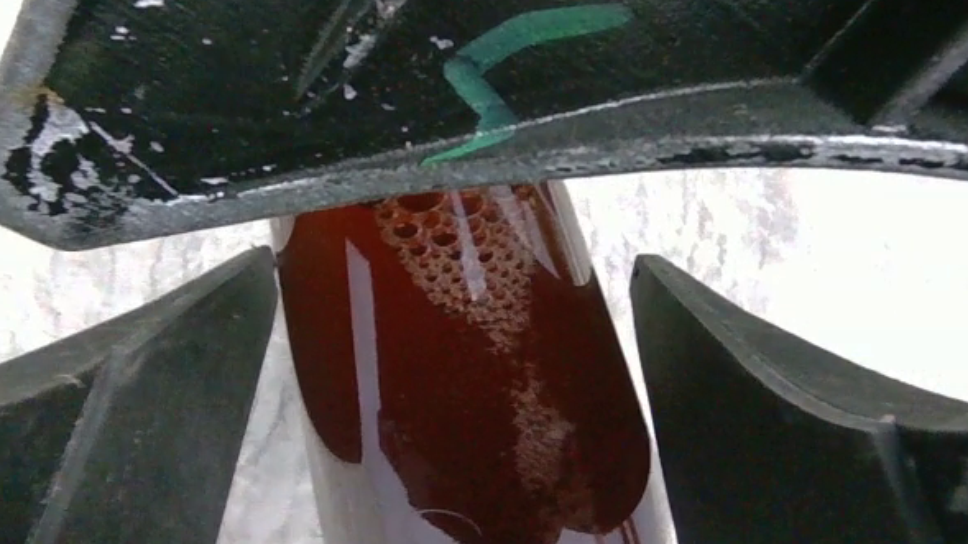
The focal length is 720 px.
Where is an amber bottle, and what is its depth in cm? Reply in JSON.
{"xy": [480, 447], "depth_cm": 9.8}
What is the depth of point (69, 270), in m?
0.207
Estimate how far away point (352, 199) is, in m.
0.069
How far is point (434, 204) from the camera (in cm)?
9.7
